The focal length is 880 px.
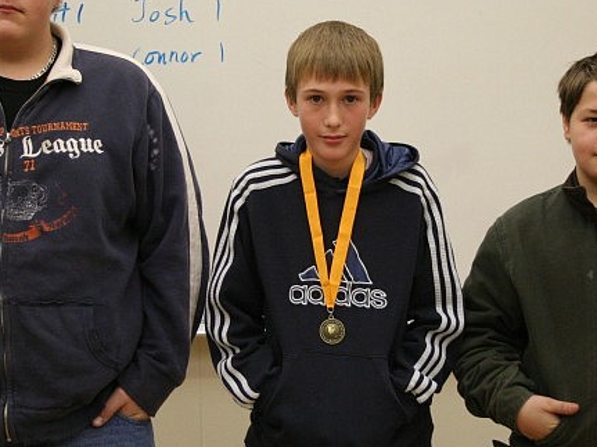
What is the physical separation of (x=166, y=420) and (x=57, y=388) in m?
1.08

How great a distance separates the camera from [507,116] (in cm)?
244

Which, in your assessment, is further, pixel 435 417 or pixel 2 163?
pixel 435 417

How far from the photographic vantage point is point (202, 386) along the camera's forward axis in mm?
2538

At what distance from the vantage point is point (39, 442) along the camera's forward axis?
5.09 ft

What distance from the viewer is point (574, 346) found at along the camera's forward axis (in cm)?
163

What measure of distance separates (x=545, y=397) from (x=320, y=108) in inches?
26.6

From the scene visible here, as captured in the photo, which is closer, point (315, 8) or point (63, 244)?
point (63, 244)

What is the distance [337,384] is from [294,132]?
1021mm

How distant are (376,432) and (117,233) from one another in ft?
1.94

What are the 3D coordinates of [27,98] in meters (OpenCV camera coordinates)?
(-0.49, -0.22, 1.56)

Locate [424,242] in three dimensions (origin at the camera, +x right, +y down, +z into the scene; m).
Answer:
(0.24, 0.04, 1.70)

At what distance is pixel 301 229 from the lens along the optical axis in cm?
167

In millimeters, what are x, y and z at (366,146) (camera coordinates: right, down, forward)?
(135, -155, 1747)

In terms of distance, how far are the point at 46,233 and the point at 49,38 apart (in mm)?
379

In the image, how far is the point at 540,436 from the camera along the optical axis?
162 centimetres

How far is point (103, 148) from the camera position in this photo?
5.11ft

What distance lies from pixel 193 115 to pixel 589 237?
121 cm

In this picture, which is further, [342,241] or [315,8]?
[315,8]

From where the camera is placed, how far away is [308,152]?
5.59ft

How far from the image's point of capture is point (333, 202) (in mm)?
1677
